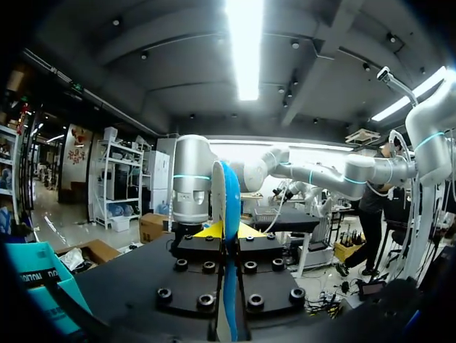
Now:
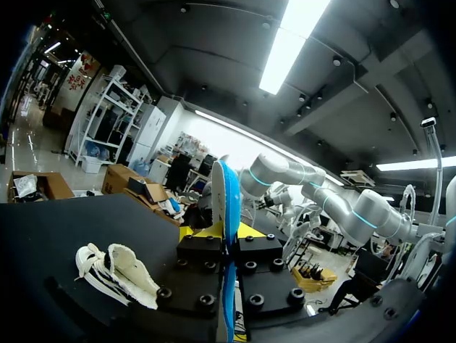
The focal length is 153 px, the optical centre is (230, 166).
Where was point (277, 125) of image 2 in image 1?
[271, 123]
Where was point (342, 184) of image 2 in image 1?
[352, 148]
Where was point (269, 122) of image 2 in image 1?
[262, 123]
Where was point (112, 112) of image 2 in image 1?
[120, 170]
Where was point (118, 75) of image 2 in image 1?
[112, 137]
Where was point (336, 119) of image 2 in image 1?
[319, 94]
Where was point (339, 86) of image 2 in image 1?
[307, 65]
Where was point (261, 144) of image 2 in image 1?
[263, 145]
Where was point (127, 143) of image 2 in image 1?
[144, 193]
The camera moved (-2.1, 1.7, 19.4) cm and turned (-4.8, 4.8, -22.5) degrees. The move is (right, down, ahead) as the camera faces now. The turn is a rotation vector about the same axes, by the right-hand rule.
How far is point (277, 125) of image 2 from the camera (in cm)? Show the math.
Match in image 1: (271, 123)
Lens distortion: small
With the camera's turn undone = (271, 123) rotated by (4.8, -4.8, 22.5) degrees = (274, 127)
Disparity in x = 274 - 277 = -3 px, too small to triangulate
Depth: about 459.7 cm
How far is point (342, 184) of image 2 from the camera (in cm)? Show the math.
Match in image 1: (352, 148)
Lens distortion: too large to triangulate
Depth: about 489.2 cm
